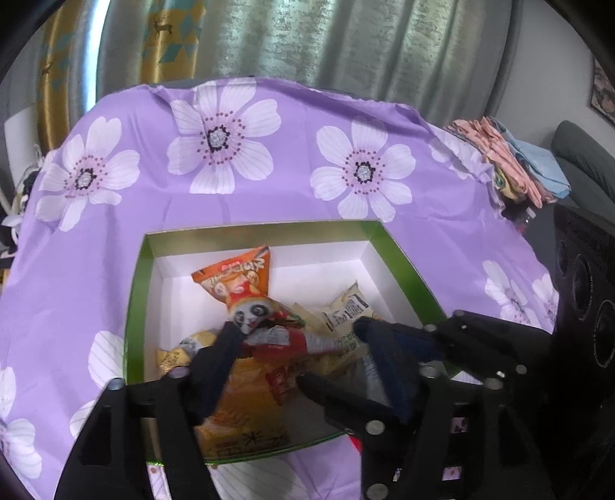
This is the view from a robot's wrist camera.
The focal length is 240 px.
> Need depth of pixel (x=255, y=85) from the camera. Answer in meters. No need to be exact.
0.34 m
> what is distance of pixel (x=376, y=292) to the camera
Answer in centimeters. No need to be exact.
29 cm
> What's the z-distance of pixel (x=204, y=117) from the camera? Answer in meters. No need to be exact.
0.33 m
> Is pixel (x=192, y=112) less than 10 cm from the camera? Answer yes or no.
no
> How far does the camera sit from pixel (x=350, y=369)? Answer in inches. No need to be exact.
7 in
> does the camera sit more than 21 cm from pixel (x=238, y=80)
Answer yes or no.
yes
